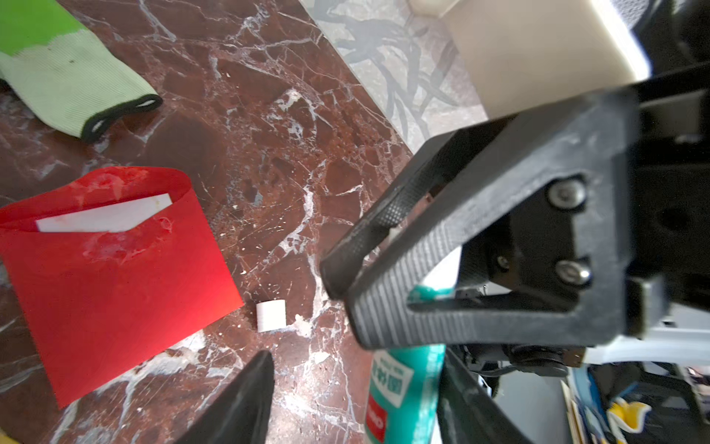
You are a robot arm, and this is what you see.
Input: The white cap at 270,315 — how wide is it in reality?
Output: ~2.5cm
Input: From where this photo was taken, how far away is the white cap at 270,315?
Output: ~21.3cm
Input: How far is the white cap at 270,315 to the red envelope at 114,276?
Output: ~11.1cm
